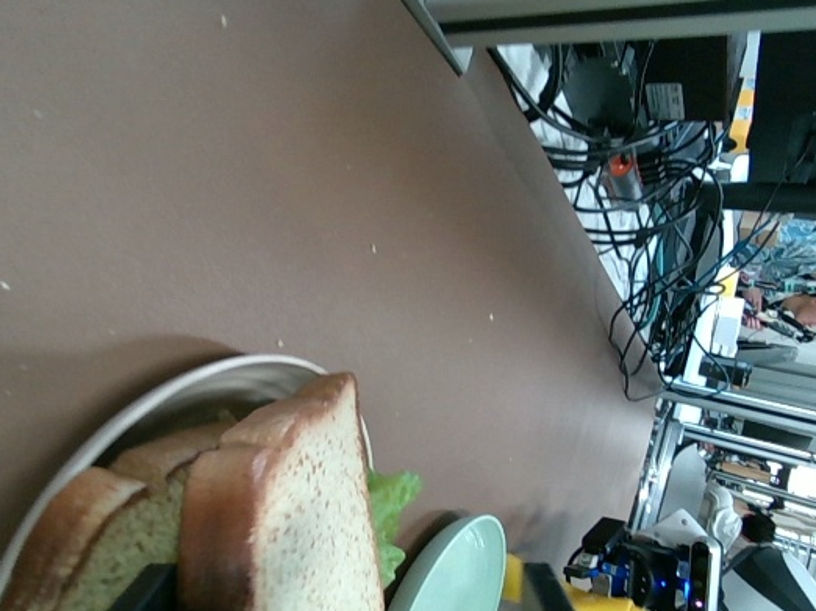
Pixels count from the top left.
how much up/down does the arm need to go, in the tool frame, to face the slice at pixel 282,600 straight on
Down 6 mm
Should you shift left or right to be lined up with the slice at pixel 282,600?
Left
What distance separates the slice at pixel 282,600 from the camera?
164 mm
